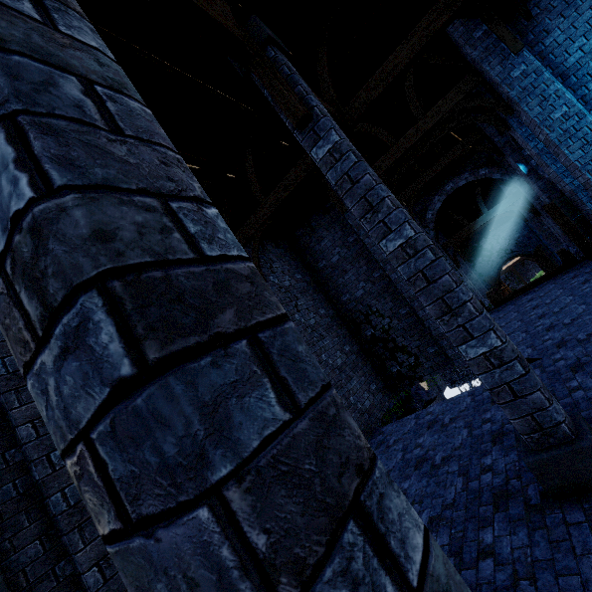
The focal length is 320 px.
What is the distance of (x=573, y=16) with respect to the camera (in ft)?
25.9

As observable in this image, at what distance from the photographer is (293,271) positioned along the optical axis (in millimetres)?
11615

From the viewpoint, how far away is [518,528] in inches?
139

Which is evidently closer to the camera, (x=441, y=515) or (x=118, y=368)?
(x=118, y=368)

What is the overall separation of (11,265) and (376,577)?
3.07ft

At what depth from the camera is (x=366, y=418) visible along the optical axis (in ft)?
31.1

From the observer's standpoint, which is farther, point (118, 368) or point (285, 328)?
point (285, 328)

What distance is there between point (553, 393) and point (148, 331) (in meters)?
7.10

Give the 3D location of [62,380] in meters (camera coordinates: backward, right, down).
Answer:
(-0.61, -0.46, 0.17)

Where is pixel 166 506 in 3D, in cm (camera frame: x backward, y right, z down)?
(-50, -21, 34)

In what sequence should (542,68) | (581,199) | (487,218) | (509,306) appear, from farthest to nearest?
1. (487,218)
2. (509,306)
3. (581,199)
4. (542,68)

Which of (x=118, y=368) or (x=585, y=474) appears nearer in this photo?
(x=118, y=368)

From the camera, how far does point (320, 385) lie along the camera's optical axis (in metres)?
0.78

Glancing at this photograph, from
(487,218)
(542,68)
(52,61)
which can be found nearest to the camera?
(52,61)

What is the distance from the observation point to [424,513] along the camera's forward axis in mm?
4691

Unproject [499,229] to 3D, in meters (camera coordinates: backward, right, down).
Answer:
(-24.26, 15.24, -4.96)

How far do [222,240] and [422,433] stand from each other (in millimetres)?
7831

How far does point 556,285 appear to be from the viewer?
1204 cm

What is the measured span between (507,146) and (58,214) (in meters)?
16.6

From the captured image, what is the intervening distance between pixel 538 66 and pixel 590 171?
2.91m

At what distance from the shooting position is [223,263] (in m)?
0.79

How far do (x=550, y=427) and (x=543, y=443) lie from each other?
216 millimetres

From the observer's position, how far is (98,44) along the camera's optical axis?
1021 millimetres
